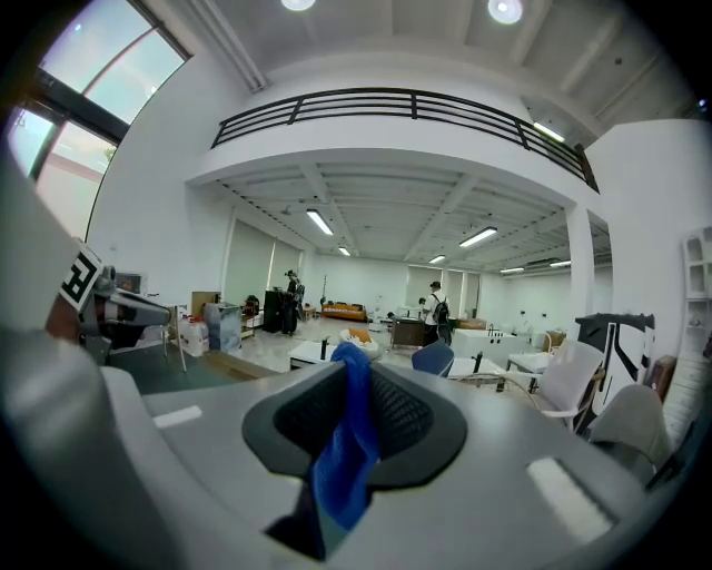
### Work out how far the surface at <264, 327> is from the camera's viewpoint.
401.9 cm.

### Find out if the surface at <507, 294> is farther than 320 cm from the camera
Yes.

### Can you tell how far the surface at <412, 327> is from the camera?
379.4 cm.

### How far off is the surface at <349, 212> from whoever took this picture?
330.3 cm.

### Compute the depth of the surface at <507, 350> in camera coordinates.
309.9 cm.

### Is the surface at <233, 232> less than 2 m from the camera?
No.

